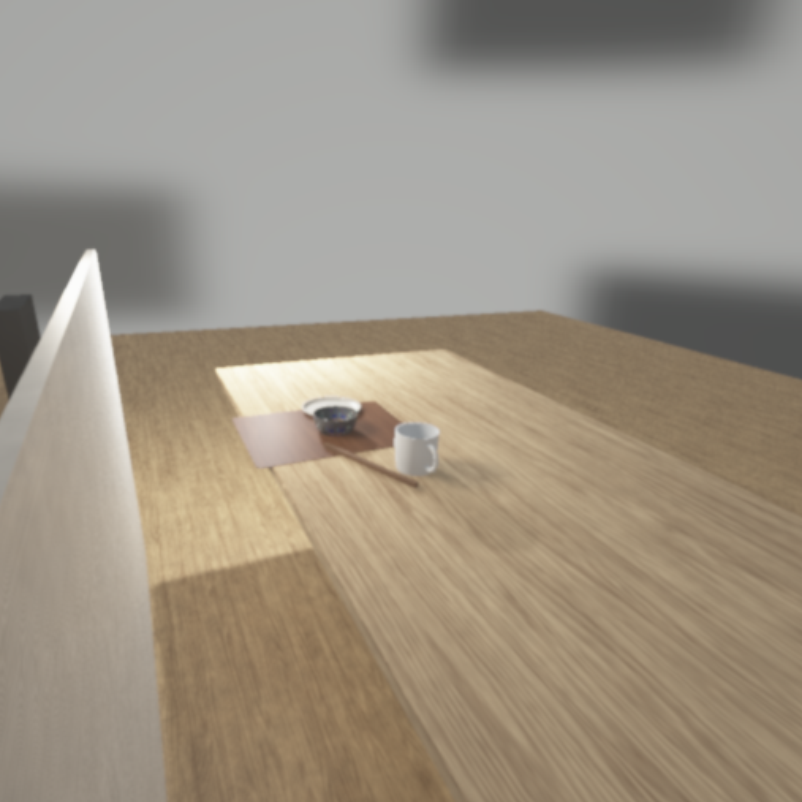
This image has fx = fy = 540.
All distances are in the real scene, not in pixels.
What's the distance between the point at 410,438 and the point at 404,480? ~8.8 cm
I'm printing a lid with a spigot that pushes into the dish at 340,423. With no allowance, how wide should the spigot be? ~11.2 cm
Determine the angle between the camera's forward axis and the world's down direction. ~71 degrees
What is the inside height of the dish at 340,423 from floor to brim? ~4.6 cm
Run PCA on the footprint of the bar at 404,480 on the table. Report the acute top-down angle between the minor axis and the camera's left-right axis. ~50 degrees
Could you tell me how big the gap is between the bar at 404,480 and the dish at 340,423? ~5.0 cm
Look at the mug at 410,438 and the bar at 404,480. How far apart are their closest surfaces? ~2.3 cm
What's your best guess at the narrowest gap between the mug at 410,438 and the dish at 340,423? ~17.6 cm
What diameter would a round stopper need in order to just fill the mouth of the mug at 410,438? ~9.1 cm
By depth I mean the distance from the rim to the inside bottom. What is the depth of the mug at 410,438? ~8.4 cm
